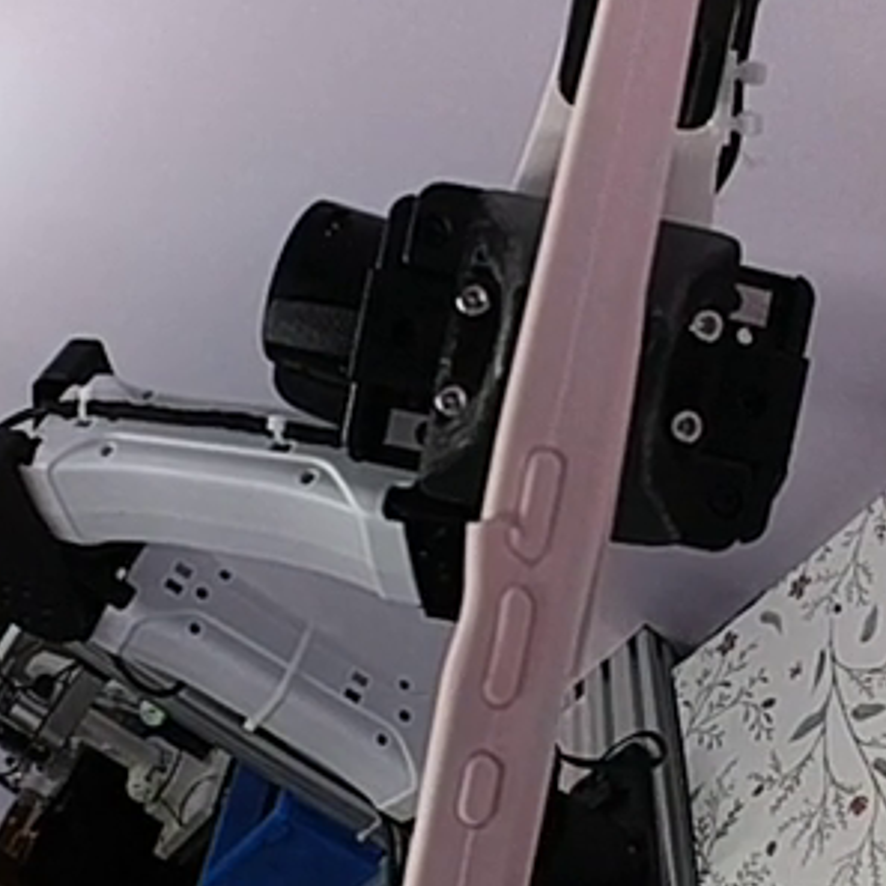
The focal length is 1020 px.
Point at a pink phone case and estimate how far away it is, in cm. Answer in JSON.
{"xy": [535, 550], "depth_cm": 10.0}
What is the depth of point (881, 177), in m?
0.592
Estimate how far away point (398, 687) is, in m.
0.511
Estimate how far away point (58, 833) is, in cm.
338.8
